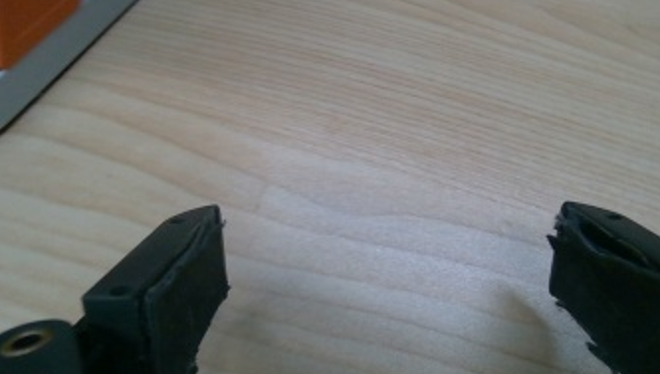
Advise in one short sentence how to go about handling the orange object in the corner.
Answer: Move the camera towards the upper left first to bring the whole object into view before trying to grasp it.
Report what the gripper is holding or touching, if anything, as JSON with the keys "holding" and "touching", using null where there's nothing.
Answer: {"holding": null, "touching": null}
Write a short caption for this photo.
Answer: Open gripper above a wooden surface
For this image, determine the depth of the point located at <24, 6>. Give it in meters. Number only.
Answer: 0.138
